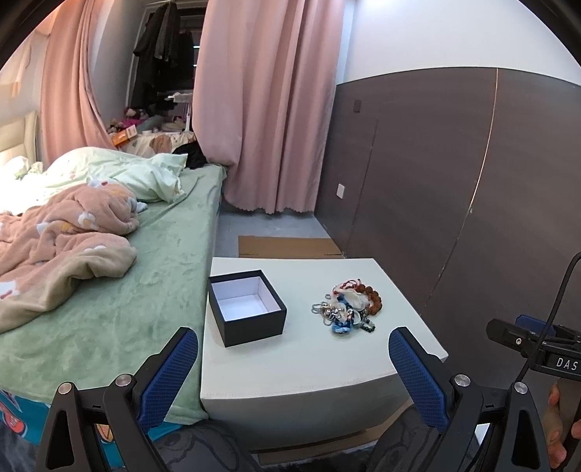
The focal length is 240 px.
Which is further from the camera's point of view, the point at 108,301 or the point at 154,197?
the point at 154,197

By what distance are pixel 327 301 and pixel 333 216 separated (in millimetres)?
1327

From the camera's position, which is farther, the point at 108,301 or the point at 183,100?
the point at 183,100

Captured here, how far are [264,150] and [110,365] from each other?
1704mm

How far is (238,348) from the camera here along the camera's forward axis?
0.34m

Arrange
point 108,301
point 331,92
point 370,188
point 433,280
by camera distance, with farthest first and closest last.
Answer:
point 331,92 → point 370,188 → point 433,280 → point 108,301

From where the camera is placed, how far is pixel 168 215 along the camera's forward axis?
0.76 m

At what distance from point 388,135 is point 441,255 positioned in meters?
0.68

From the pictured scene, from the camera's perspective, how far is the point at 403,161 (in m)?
1.01

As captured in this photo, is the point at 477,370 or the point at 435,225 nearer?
the point at 477,370

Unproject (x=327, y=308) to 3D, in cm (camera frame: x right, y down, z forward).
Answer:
(7.3, 14.1, 45.2)

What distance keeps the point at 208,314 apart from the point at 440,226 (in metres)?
0.84

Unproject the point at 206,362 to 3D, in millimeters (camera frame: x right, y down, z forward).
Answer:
(-127, 185, 308)

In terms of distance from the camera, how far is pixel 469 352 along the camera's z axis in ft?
1.90

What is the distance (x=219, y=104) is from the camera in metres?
1.43

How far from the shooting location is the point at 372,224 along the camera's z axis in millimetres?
1261

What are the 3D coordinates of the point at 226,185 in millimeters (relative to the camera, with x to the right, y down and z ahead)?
(-487, -393, 1776)

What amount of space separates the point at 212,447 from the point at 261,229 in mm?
1601

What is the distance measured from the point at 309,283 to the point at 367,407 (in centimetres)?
30.3

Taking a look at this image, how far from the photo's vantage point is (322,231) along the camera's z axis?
1.88 metres

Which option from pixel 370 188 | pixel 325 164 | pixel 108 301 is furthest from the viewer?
pixel 325 164

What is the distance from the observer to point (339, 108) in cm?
164.0

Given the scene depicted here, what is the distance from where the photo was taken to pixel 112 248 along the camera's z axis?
427mm
